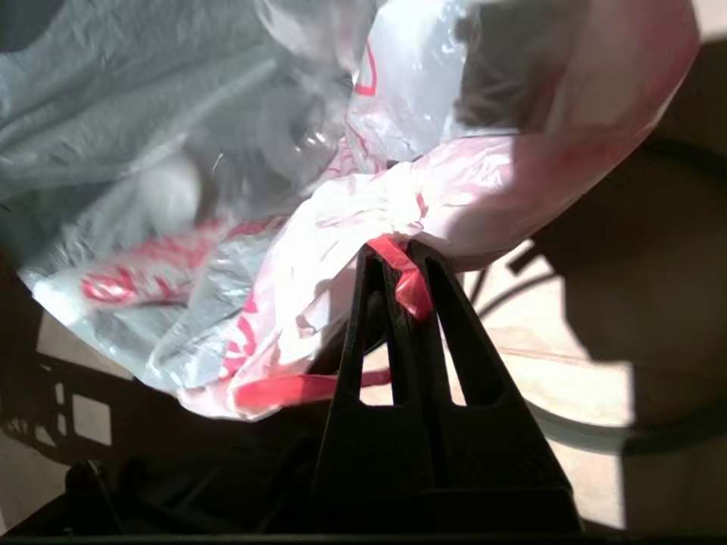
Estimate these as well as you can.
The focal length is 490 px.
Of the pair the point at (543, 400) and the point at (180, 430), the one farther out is the point at (180, 430).
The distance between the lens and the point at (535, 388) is 44.0 cm.
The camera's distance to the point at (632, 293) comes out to 38.6 cm.
